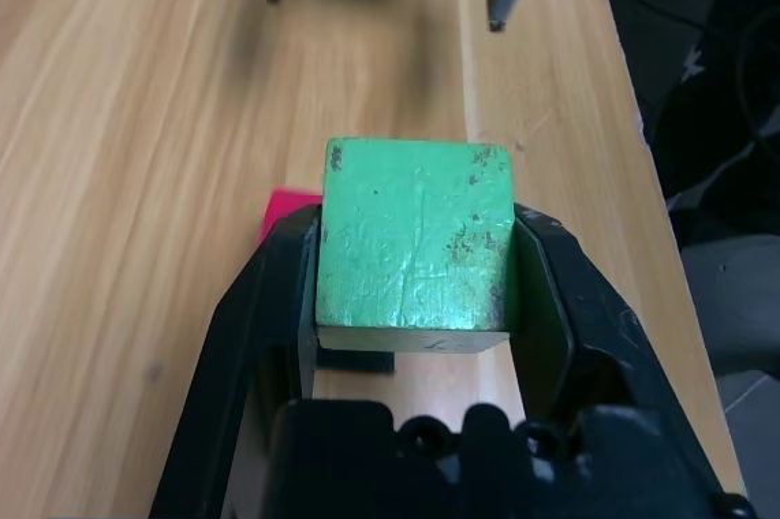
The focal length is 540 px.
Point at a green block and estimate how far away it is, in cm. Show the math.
Location: (417, 256)
Edges: (320, 242), (513, 249)
Span in pixels = √((513 − 320)² + (249 − 242)²) = 193 px
Real span ≈ 3.7 cm
Distance from the camera = focal length × real span ÷ span in pixels = 540 × 3.7 ÷ 193 = 10.4 cm
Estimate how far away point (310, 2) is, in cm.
28.9
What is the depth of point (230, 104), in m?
0.25
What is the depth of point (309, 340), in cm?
9.2
